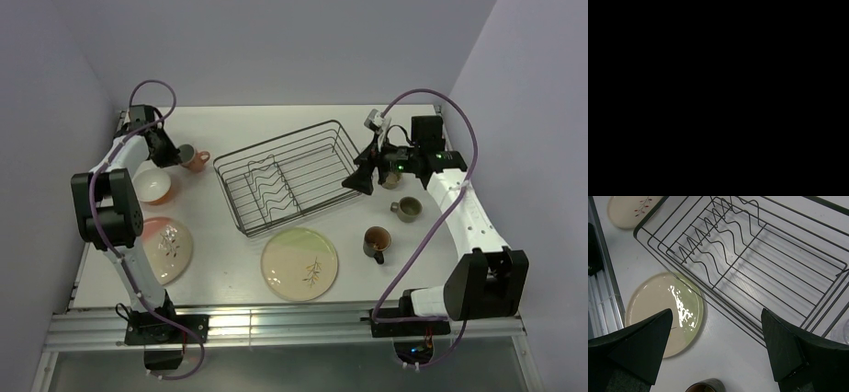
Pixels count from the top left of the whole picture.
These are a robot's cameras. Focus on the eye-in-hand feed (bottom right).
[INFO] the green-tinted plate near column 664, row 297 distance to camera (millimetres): 406
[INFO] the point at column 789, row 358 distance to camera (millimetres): 86
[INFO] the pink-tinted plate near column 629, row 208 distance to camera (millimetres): 526
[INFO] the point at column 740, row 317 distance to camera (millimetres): 356
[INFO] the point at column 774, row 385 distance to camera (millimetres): 307
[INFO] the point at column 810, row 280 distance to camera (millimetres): 344
